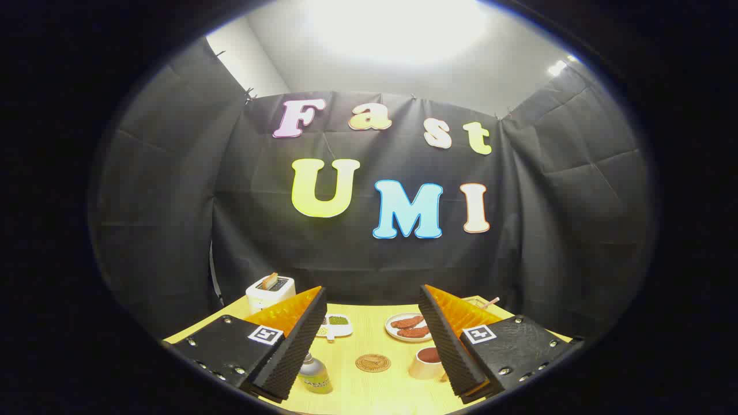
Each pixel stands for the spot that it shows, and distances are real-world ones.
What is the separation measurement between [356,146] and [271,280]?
74.9 cm

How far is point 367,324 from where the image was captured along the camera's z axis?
54.6 cm

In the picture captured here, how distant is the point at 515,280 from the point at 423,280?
0.55 metres

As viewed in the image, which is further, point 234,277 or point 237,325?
point 234,277

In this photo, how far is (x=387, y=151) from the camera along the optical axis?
2.808ft

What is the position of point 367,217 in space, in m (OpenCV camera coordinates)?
(-0.030, 0.013, 0.807)

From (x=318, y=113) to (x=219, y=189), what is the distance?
0.71 meters

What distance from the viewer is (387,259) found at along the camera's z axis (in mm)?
794

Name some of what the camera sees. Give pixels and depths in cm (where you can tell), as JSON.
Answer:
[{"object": "white toaster", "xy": [270, 293], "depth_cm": 45.6}, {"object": "small bottle", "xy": [314, 376]}, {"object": "small white dish", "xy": [337, 325], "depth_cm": 52.0}, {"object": "pale cup", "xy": [427, 368]}, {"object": "yellow table", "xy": [357, 392]}, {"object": "round brown coaster", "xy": [373, 363]}]

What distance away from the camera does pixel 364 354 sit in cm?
37.0

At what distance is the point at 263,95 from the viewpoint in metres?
0.98

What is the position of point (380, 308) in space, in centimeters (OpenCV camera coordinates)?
(2.5, 43.0, 67.7)

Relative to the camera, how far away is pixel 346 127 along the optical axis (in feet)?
2.81

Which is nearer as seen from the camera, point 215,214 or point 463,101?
point 215,214

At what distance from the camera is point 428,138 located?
2.938ft

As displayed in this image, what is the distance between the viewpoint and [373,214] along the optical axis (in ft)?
2.66

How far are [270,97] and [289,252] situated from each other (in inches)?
42.89

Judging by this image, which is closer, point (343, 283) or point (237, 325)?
point (237, 325)
